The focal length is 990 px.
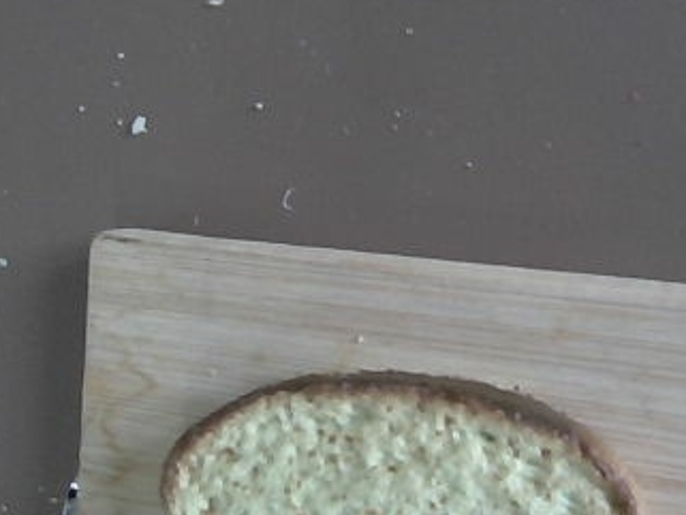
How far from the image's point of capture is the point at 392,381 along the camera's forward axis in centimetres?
19.8

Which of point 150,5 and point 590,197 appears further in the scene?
point 150,5

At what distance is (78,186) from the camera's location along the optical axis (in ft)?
0.854

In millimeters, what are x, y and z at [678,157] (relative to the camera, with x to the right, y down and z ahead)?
(72, -22, 210)

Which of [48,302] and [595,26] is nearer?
[595,26]

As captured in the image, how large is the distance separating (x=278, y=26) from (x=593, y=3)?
0.075m

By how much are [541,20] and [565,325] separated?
0.069m

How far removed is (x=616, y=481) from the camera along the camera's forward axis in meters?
0.182

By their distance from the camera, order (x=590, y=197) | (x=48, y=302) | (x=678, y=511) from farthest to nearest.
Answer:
(x=48, y=302) → (x=590, y=197) → (x=678, y=511)

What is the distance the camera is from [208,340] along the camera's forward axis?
0.753ft

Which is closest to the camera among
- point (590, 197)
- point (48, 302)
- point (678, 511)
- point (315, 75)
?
point (678, 511)

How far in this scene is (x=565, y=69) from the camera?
0.218 meters

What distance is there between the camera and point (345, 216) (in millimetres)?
236

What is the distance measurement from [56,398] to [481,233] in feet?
0.400

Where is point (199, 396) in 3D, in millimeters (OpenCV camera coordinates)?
(-33, 32, 230)

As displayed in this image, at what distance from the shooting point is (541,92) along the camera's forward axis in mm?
220

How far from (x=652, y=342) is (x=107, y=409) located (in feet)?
0.417

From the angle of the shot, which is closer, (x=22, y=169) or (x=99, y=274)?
(x=99, y=274)

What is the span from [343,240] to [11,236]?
0.305 ft

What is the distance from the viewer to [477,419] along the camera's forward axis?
0.190m

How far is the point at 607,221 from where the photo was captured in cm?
21.5

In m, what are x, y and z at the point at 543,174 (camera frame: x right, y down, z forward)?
(0.045, -0.019, 0.220)

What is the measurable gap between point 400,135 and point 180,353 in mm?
72
